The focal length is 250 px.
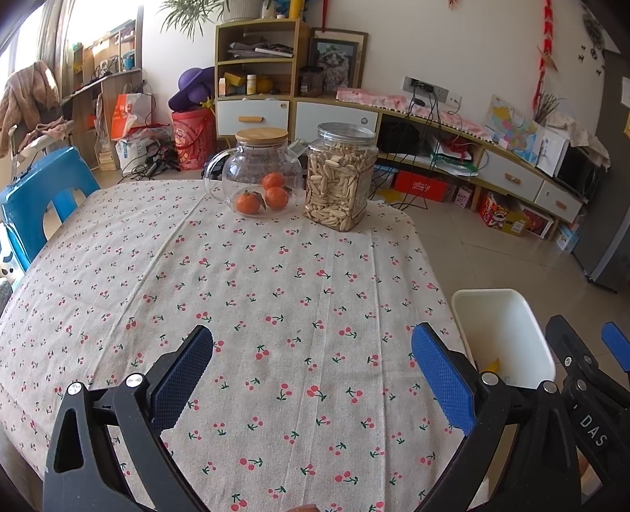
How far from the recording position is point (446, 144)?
103.1 cm

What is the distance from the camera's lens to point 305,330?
0.830 ft

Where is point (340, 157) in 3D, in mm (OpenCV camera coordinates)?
(34, -134, 318)

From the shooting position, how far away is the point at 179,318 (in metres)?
0.243

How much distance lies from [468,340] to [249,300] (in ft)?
1.678

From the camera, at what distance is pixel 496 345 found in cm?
43.0

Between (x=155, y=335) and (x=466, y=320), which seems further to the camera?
(x=466, y=320)

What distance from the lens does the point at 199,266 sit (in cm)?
30.3

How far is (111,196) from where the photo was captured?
0.412 metres

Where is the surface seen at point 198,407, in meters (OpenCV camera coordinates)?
(-0.105, 0.136, 0.176)

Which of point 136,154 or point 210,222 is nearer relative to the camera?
point 210,222

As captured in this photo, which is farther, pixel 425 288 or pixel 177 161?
pixel 177 161

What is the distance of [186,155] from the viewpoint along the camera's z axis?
1178mm

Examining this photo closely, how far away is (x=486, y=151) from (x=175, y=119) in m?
1.618

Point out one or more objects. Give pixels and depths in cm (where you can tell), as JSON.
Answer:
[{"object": "cherry-print tablecloth", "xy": [277, 282], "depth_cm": 29.8}, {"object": "blue chair", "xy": [31, 194]}]

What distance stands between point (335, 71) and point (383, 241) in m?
1.147

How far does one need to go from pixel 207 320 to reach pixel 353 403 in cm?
17.4

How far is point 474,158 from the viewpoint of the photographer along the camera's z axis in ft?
3.267
